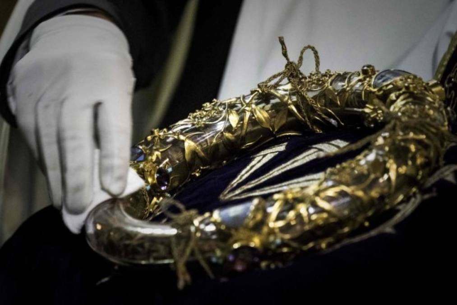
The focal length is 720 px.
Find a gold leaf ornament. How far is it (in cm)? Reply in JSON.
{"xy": [192, 153], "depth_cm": 53.6}
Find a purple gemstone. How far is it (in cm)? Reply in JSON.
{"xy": [242, 259], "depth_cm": 40.3}
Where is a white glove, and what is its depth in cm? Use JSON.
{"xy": [76, 105], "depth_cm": 49.6}
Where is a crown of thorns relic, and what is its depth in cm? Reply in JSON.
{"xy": [288, 208], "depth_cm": 40.7}
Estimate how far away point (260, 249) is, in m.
0.400
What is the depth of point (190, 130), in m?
0.545
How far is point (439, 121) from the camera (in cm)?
44.5
